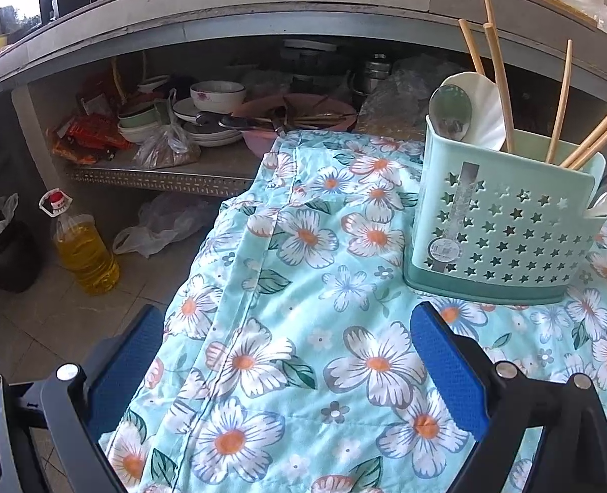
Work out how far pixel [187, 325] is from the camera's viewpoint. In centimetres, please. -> 24.5 centimetres.
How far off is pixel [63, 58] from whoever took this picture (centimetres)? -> 40.5 centimetres.
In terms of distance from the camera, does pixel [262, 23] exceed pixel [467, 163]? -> Yes.
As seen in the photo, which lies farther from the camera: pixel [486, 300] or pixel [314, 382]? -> Pixel [486, 300].
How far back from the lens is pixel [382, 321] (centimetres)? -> 24.0 centimetres.
